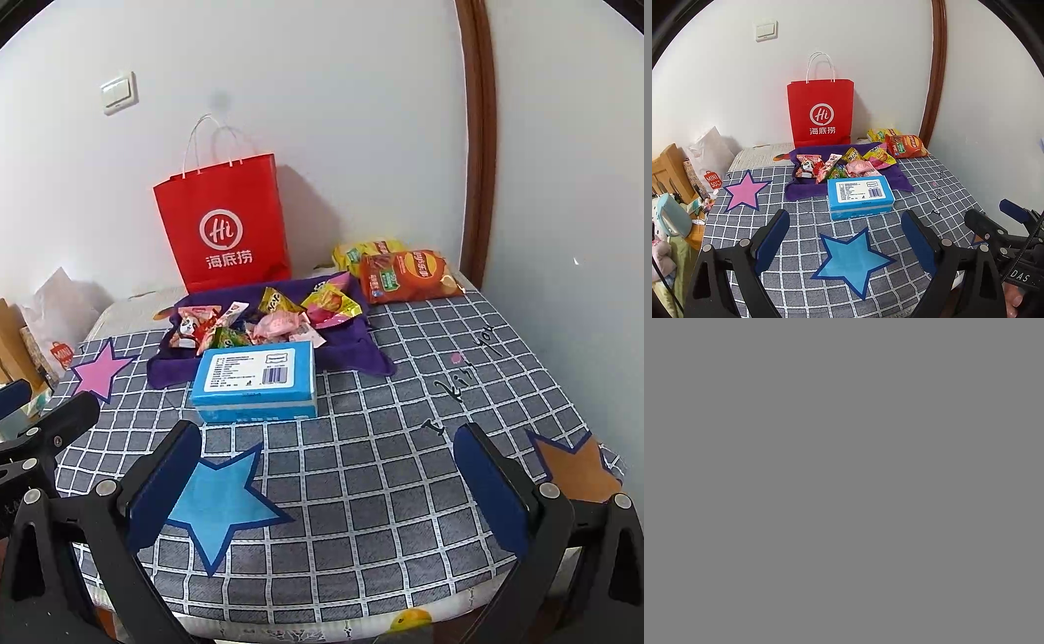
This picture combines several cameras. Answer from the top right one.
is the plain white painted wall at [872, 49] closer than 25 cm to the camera nope
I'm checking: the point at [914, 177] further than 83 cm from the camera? nope
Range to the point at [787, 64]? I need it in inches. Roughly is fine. 18 in or so.
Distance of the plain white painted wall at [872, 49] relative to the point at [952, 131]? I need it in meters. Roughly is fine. About 0.54 m, straight-line.
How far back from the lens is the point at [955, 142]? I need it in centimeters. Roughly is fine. Somewhere near 60 cm.
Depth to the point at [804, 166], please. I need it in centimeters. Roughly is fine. Looks like 44 cm.
